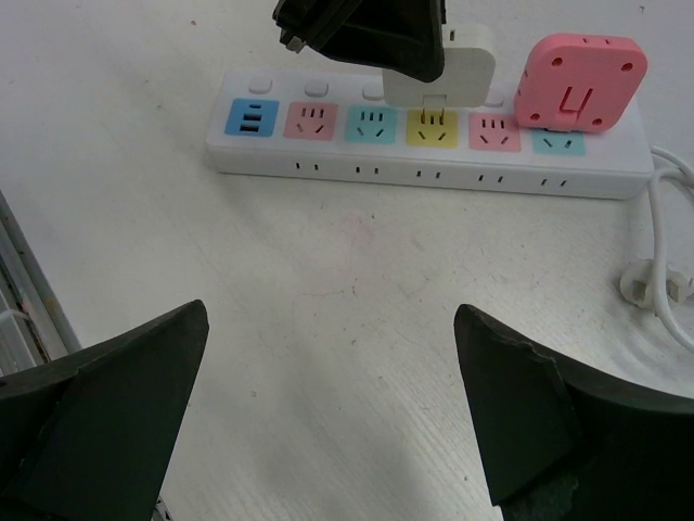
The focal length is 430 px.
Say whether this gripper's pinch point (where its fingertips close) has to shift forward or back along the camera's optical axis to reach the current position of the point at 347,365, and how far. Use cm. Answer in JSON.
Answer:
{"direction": "forward", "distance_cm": 10.4}

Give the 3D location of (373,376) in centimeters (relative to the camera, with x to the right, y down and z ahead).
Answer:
(1.5, 6.4, 25.0)

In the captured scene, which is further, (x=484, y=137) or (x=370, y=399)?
(x=484, y=137)

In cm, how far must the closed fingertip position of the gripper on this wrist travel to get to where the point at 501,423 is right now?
6.6

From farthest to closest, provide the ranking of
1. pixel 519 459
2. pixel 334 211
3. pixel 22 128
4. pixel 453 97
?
pixel 22 128, pixel 334 211, pixel 453 97, pixel 519 459

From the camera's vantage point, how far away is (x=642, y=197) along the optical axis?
11.69 inches

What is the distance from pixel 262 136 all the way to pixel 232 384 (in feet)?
0.54

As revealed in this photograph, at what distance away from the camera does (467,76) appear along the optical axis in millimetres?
248

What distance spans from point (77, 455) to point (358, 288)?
204mm

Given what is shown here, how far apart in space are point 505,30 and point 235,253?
1.016 ft

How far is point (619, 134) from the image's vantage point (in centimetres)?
28.3

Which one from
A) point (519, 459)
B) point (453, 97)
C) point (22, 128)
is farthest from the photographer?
point (22, 128)

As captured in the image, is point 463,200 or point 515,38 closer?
point 463,200

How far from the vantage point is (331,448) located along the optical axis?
0.23 metres

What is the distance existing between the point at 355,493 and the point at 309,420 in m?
0.04

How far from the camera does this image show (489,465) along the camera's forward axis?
4.55 inches

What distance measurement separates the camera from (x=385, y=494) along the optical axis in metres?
0.22

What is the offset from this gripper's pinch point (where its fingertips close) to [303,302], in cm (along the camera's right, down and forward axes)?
(-2.2, 0.6, 12.2)

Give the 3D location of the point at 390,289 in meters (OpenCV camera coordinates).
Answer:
(0.028, 0.014, 0.273)

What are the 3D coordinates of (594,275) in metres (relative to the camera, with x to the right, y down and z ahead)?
(0.160, 0.005, 0.273)

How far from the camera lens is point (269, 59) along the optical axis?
14.55 inches

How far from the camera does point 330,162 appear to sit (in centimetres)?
29.3

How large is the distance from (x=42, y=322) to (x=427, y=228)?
0.26 meters

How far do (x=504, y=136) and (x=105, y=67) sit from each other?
34.4cm

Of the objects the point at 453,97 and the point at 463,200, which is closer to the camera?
the point at 453,97

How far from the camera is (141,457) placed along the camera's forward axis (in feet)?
0.34

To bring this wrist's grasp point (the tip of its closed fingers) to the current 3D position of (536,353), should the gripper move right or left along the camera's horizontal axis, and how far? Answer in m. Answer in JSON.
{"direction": "right", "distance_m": 0.050}
